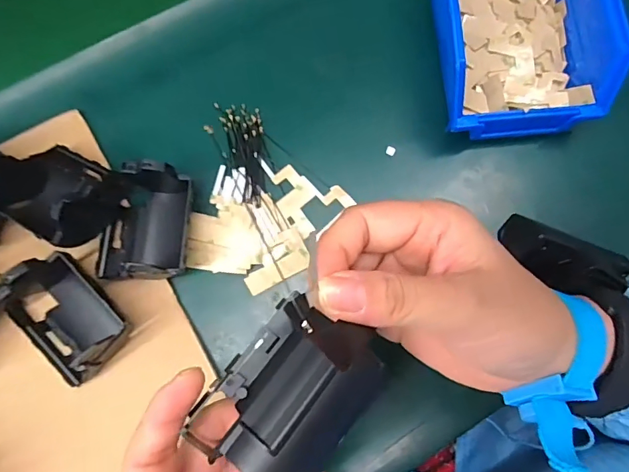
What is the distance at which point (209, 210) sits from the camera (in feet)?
1.011

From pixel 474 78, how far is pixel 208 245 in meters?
0.218

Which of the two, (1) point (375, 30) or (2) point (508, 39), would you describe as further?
(1) point (375, 30)

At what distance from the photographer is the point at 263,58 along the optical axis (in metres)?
0.332

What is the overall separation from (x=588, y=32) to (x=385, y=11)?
0.480 feet

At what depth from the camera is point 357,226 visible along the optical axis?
170mm

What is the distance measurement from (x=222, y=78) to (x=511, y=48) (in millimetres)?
208

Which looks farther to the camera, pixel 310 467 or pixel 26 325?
pixel 26 325

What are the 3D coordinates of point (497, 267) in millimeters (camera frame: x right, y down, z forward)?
(72, 12, 167)

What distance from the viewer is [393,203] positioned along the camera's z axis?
172 mm

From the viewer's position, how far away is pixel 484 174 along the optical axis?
1.029ft

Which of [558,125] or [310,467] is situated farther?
[558,125]

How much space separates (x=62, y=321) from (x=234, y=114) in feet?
0.573

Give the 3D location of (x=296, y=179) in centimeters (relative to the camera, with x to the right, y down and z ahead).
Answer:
(-1.2, -4.1, 31.6)

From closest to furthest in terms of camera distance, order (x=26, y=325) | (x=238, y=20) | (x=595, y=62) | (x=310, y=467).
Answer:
(x=310, y=467) → (x=595, y=62) → (x=26, y=325) → (x=238, y=20)

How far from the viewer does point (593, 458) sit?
22.1 cm

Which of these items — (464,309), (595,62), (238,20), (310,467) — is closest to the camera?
(464,309)

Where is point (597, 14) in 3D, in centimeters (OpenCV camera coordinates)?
(18.3, -14.3, 26.3)

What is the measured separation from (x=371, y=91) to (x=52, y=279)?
9.94 inches

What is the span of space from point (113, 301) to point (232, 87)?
166mm

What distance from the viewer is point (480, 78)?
0.300 metres

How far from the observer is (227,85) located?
1.075ft

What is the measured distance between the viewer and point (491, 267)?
16.6 cm
